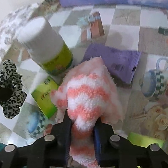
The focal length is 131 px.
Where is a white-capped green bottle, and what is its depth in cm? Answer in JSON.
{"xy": [46, 48], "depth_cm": 17.3}
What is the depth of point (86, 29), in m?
0.28
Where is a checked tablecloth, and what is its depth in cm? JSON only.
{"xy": [152, 39], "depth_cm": 20.7}
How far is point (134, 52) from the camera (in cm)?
19.4
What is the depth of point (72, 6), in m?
0.34
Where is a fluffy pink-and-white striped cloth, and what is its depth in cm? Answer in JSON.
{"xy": [88, 92], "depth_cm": 9.3}
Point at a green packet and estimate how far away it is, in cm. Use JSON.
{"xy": [45, 97], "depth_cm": 20.1}
